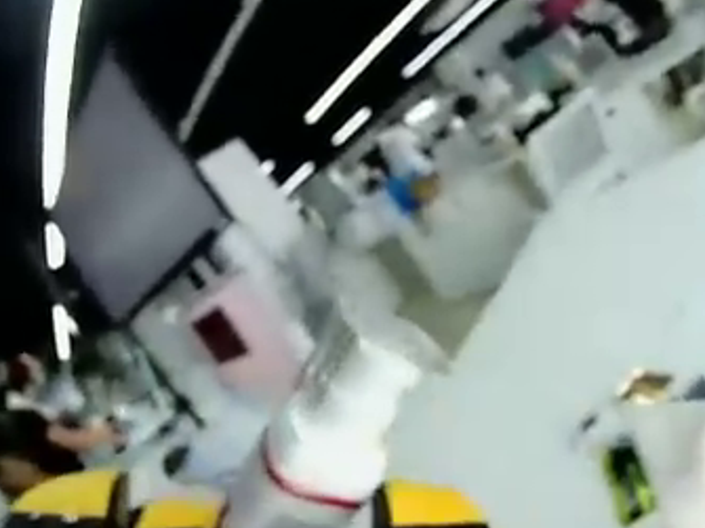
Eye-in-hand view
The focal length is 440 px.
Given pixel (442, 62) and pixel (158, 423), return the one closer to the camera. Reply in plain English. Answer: Measured from the camera, the closer of pixel (442, 62) and pixel (158, 423) is pixel (158, 423).
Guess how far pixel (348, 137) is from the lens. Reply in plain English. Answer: Seen from the camera, pixel (348, 137) lies at a depth of 19.6 ft.
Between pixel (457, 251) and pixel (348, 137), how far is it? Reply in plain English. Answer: The direct distance between pixel (348, 137) and pixel (457, 251) works out to 11.7 ft.
